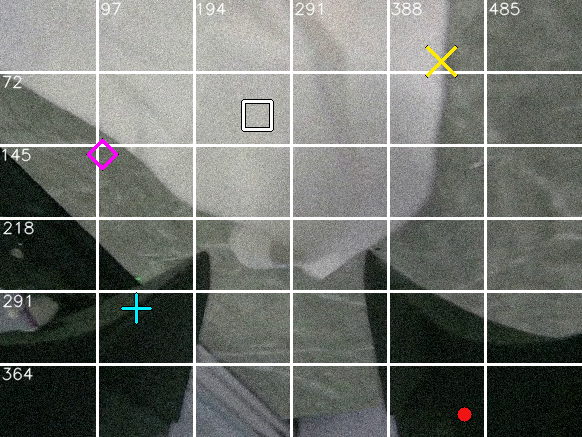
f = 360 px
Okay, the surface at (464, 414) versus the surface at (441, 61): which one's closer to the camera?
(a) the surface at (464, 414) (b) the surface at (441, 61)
(a)
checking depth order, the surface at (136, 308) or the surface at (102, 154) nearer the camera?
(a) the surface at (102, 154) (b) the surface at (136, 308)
(b)
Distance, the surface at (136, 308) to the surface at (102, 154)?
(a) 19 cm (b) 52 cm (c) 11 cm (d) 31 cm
(a)
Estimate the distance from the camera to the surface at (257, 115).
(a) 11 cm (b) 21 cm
(b)
